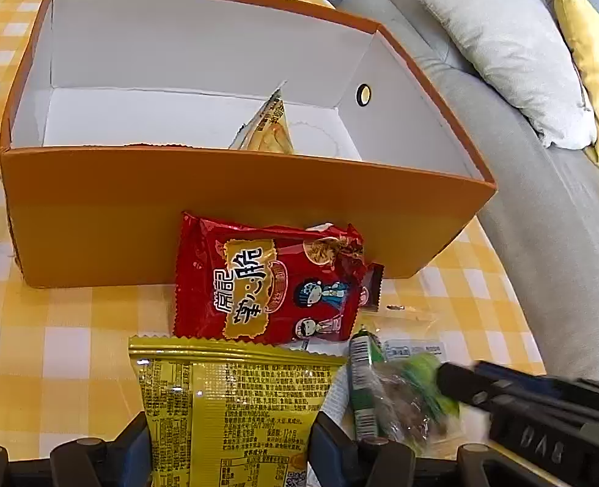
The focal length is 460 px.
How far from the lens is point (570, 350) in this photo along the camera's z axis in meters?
0.495

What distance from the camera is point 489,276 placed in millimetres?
421

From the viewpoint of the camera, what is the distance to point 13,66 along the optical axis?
36.2 centimetres

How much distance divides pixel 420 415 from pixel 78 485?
229 mm

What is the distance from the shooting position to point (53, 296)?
0.248 metres

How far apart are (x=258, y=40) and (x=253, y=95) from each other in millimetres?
64

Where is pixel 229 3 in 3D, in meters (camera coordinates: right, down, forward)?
(-0.051, -0.206, 0.347)

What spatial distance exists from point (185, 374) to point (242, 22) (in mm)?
335

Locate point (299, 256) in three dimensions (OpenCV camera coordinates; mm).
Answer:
(0, 7, 257)

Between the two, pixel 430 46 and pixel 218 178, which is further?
pixel 430 46

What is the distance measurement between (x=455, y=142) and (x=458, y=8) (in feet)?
1.866

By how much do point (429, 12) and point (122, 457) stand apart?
2.953 ft

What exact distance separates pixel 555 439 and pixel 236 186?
181mm

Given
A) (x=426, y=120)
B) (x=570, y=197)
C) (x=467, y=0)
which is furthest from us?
(x=467, y=0)

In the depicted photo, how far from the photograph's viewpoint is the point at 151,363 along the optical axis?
0.402 ft

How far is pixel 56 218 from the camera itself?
0.205 metres

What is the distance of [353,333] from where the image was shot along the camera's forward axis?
316 mm

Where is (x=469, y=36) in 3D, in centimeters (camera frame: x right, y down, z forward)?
(31.4, -38.0, 72.7)

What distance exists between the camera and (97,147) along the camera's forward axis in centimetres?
18.1

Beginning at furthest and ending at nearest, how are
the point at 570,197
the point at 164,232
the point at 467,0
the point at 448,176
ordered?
1. the point at 467,0
2. the point at 570,197
3. the point at 448,176
4. the point at 164,232

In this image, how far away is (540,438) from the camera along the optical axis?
0.141 meters

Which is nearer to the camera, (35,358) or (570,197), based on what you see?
(35,358)

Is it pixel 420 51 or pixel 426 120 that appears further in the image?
pixel 420 51
